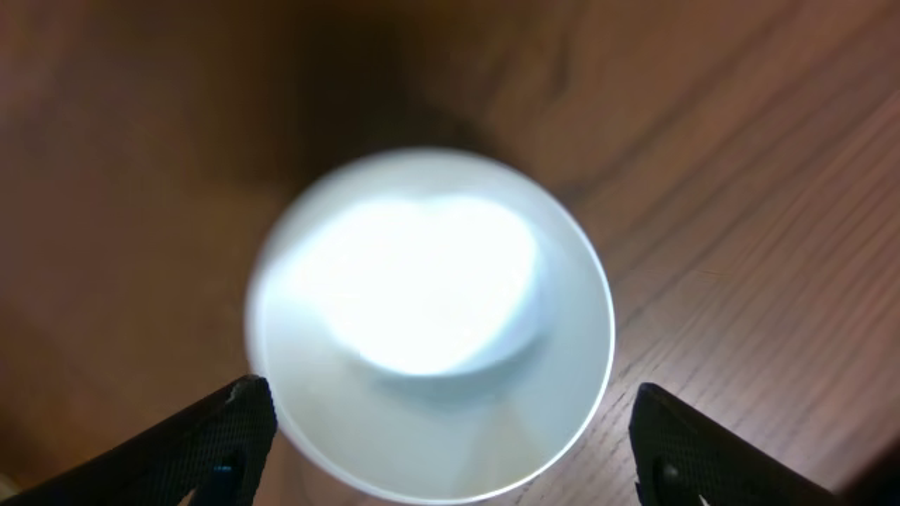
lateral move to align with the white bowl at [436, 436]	4 millimetres to the left
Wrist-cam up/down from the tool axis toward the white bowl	Down
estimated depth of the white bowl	180 millimetres
